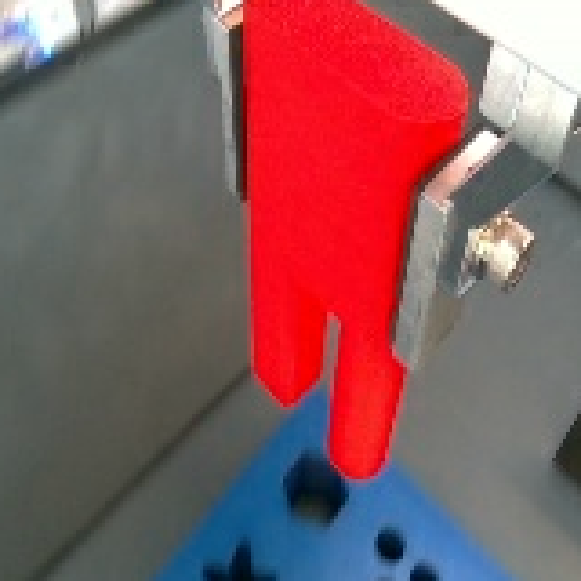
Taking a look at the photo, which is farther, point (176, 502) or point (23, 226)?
point (176, 502)

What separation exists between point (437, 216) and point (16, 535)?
36.2 centimetres

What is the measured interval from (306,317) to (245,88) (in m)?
0.055

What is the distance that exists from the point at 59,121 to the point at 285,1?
0.978 ft

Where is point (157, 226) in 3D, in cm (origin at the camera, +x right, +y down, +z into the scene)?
(-9.7, -3.4, 42.3)

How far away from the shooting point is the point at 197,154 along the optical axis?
17.36 inches

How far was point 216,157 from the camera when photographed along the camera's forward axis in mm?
449

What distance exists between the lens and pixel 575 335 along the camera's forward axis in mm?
490

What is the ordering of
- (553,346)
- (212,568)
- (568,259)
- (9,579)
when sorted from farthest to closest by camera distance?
(568,259), (553,346), (9,579), (212,568)

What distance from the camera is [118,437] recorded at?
0.405 metres

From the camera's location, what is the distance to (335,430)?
17.0cm

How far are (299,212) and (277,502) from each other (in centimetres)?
24.3

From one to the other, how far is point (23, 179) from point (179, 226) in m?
0.109

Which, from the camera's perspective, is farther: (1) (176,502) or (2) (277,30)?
(1) (176,502)

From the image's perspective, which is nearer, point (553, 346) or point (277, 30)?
point (277, 30)

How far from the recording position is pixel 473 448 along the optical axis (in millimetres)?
433

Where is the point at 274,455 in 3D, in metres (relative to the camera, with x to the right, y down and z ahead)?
(-0.011, 0.082, 0.372)

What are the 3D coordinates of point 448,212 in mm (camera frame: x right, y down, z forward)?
(28, -10, 103)

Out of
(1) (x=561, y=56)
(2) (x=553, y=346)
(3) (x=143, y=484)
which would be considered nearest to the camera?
(1) (x=561, y=56)

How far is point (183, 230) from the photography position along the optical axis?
43.4cm

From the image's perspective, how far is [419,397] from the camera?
456 mm

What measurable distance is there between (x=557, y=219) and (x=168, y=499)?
42.1cm

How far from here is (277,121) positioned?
0.441ft
